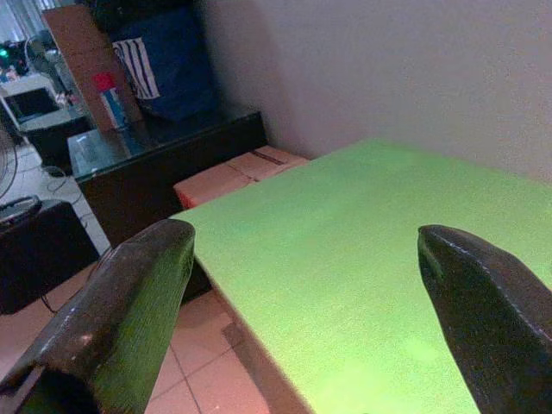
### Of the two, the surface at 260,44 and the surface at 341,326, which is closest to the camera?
surface at 341,326

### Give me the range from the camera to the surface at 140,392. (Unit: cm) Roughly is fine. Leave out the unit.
7

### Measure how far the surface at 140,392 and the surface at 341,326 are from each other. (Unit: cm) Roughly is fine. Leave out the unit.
29

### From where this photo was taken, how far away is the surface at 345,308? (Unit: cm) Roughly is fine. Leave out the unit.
35

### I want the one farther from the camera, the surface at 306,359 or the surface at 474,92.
surface at 474,92

